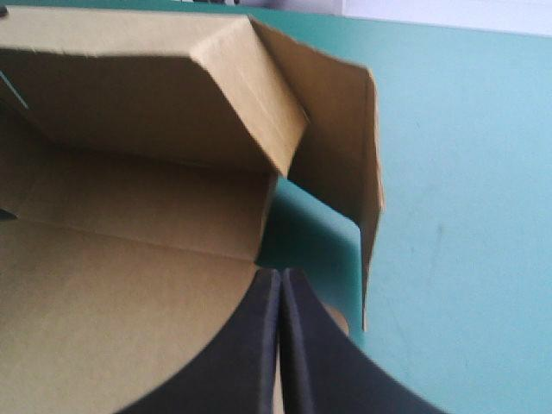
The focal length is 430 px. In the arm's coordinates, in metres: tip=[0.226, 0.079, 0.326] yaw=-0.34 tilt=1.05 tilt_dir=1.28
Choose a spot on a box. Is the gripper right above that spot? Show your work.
Box: at (152, 127)
Going straight down, the gripper lands: below the image
Gap right in the image ≈ -0.126 m
Gap up in the image ≈ 0.234 m
Image right, in the arm's axes = (cos(yaw), sin(yaw)) = (cos(-0.34), sin(-0.34)) = (0.943, -0.333)
Image up, in the arm's axes = (-sin(yaw), cos(yaw)) = (0.333, 0.943)
Move = gap right * image right + gap up * image up = -0.126 * (0.943, -0.333) + 0.234 * (0.333, 0.943) = (-0.041, 0.263) m
New position = tip + move = (0.226, 0.079) + (-0.041, 0.263) = (0.185, 0.342) m
Distance to move = sqrt((-0.041)^2 + 0.263^2) = 0.266 m
Lined up (within 0.02 m)? 0.266 >= 0.02, so no
